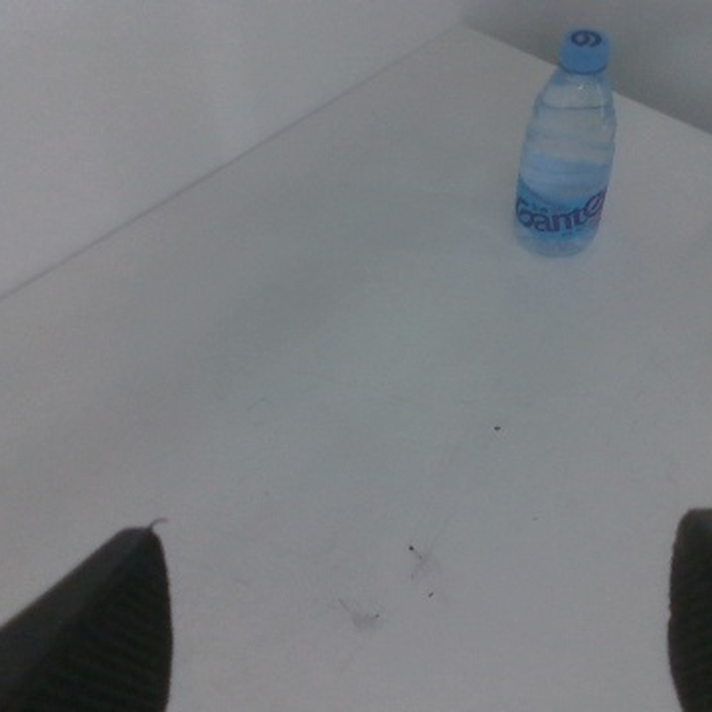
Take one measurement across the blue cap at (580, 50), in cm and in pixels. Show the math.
Actual size ≈ 3.1 cm
Edge pixels: (559, 48), (608, 53)
Size in pixels = √((608 - 559)² + (53 - 48)²) = 49 px
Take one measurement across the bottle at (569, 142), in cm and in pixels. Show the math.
Actual size ≈ 6.2 cm
Edge pixels: (527, 134), (615, 151)
Size in pixels = √((615 - 527)² + (151 - 134)²) = 90 px
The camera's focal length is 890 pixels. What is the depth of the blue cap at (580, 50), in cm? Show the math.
Distance from the camera = focal length × actual size / size in pixels = 890 × 3.1 / 49 = 56.3 cm
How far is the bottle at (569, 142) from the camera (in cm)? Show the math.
Distance from the camera = focal length × actual size / size in pixels = 890 × 6.2 / 90 = 61.3 cm
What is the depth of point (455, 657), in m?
0.482
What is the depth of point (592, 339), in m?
0.625
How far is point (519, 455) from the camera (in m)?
0.565
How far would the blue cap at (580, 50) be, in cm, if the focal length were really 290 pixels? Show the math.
Distance from the camera = focal length × actual size / size in pixels = 290 × 3.1 / 49 = 18.3 cm
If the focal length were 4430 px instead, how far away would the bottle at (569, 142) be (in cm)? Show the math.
Distance from the camera = focal length × actual size / size in pixels = 4430 × 6.2 / 90 = 305.2 cm
